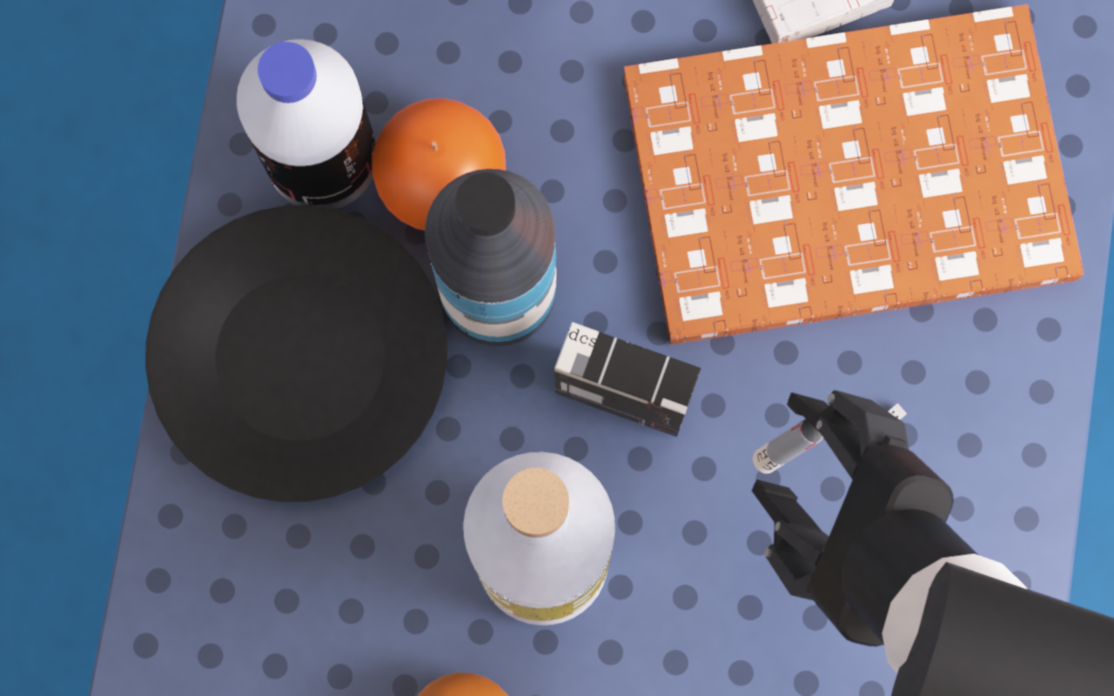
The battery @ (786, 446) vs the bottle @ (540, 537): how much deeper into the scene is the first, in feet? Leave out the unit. 0.5
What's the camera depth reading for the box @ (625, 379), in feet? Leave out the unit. 4.0
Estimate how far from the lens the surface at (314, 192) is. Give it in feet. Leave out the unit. 4.2
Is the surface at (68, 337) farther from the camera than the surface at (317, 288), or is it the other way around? surface at (68, 337)
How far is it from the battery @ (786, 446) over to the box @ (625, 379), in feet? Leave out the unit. 0.4
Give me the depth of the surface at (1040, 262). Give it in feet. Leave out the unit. 4.2
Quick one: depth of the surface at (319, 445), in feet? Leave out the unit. 4.2
